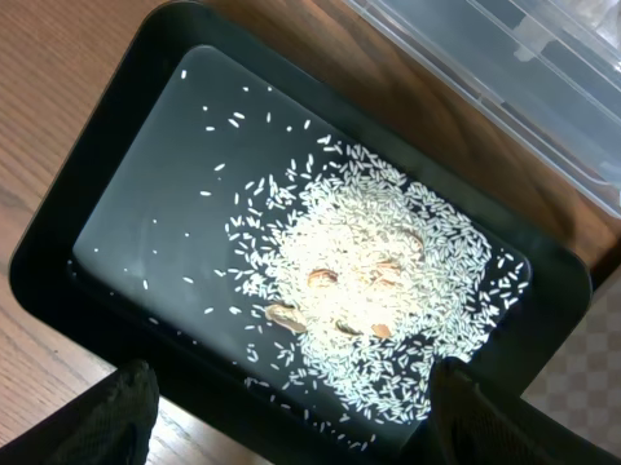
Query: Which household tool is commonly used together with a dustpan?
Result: A broom or hand brush
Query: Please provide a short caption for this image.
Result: Scattered white grains in a black tray
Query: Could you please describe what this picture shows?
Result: The picture shows a black tray on a wooden surface, holding a spread of white rice-like grains with several small brownish pieces among them, beside a clear plastic container.
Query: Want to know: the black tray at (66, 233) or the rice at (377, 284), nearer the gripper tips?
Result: It's the rice.
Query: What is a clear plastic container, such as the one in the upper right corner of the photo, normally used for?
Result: It is normally used for storing items while keeping the contents visible.
